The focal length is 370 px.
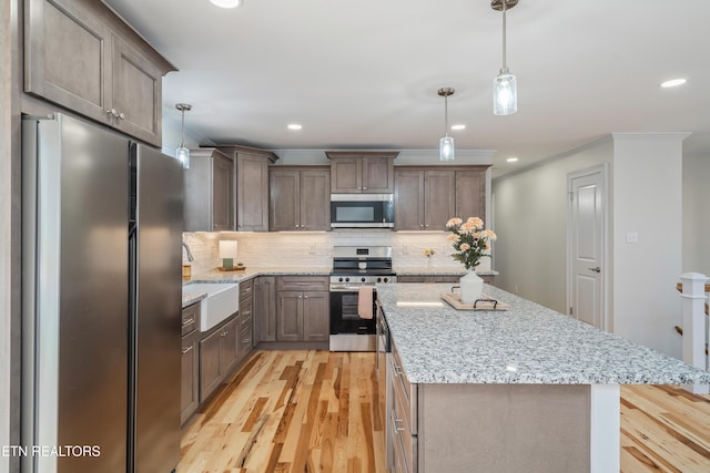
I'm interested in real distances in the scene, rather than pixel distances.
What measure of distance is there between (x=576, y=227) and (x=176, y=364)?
481 cm

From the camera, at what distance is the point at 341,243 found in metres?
4.91

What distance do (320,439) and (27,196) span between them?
2.07 meters

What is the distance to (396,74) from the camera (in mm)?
2504

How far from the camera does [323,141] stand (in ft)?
14.4

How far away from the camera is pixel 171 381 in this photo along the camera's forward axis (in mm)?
1941

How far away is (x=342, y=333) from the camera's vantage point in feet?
13.9

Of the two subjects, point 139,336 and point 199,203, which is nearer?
point 139,336

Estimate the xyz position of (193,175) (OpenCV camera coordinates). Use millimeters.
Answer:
(-1657, -626, 3768)

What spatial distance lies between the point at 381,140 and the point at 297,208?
1326mm

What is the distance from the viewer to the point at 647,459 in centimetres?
218

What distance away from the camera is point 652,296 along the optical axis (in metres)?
4.04

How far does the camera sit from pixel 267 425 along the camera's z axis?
258 centimetres

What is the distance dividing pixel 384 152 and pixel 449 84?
6.17 feet

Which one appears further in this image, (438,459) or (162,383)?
(162,383)

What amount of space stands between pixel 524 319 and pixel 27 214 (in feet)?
6.98

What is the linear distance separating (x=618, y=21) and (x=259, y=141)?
3.56m

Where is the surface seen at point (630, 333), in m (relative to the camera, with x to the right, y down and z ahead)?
(3.06, 1.08, 4.07)

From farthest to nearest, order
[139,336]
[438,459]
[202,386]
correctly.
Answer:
[202,386] > [139,336] > [438,459]

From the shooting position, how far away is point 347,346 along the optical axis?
423 centimetres

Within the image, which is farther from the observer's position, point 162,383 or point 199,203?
point 199,203

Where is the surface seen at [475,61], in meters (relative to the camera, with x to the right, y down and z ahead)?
(0.76, -1.11, 2.32)

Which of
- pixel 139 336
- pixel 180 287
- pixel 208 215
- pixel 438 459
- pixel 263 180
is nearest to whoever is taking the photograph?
pixel 438 459
